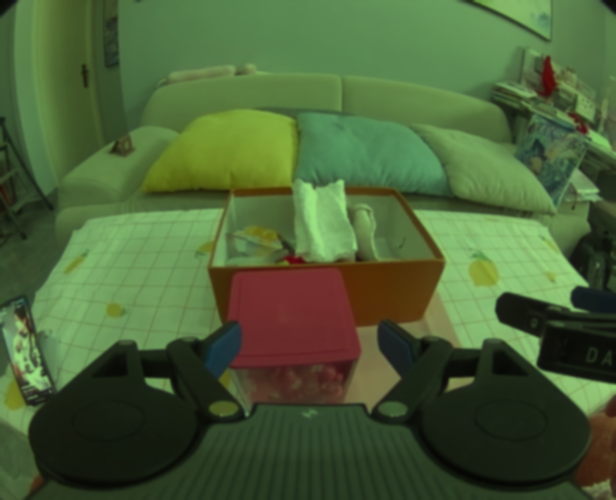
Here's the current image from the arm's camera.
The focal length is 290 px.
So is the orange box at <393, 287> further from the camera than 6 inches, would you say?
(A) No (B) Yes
(B) Yes
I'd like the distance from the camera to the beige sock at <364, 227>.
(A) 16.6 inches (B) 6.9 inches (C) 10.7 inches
(A) 16.6 inches
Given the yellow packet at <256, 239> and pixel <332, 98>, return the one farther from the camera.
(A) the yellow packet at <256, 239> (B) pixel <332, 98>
(B) pixel <332, 98>
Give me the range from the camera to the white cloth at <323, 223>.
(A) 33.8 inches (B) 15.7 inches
(B) 15.7 inches
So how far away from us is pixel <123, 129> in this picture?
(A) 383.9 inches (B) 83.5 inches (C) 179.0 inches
(B) 83.5 inches
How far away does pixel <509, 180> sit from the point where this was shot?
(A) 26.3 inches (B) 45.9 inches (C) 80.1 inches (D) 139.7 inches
(A) 26.3 inches
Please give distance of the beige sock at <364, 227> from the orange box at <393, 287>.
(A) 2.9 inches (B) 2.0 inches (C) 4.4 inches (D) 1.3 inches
(C) 4.4 inches
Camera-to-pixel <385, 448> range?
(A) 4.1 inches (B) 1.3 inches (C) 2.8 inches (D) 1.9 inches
(D) 1.9 inches
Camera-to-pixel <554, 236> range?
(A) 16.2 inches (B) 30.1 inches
(B) 30.1 inches
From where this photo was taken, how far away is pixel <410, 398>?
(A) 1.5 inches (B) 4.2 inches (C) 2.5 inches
(C) 2.5 inches
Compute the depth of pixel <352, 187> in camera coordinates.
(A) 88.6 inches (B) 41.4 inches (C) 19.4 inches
(C) 19.4 inches
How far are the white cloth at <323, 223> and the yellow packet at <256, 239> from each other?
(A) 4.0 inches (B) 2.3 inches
(A) 4.0 inches
